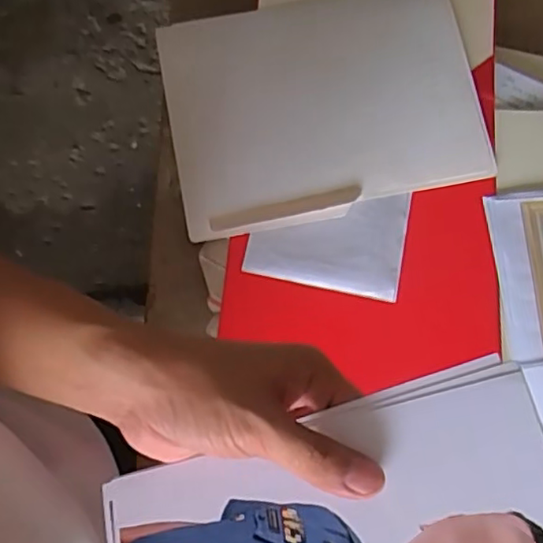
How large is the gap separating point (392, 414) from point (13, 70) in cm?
154.2

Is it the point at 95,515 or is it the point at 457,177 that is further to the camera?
the point at 457,177

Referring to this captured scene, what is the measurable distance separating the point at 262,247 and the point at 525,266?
258 mm

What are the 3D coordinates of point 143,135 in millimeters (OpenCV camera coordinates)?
(-321, -346, 1533)

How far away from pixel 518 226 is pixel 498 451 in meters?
0.376

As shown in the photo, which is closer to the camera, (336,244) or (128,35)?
(336,244)

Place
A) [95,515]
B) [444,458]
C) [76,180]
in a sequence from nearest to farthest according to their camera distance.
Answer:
[444,458] < [95,515] < [76,180]

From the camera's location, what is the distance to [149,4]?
167.6cm

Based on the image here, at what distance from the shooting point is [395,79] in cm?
61.3

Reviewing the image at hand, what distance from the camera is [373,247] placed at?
22.88 inches

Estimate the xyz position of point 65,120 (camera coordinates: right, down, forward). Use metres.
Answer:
(-0.521, -0.386, 1.550)

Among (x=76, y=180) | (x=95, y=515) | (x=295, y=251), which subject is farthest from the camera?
(x=76, y=180)

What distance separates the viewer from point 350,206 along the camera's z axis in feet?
1.930

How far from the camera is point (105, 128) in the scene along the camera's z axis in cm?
154.1

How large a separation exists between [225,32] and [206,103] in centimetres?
8.1

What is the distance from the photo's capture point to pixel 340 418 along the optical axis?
11.29 inches

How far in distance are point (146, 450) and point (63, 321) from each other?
2.94 inches

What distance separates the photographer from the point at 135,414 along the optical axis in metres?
0.291

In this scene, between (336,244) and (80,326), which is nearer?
(80,326)

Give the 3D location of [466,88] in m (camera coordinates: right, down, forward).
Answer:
(0.200, -0.187, 0.596)

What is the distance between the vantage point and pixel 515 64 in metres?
0.654

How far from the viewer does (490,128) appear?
0.616 meters

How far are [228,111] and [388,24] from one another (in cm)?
19.4
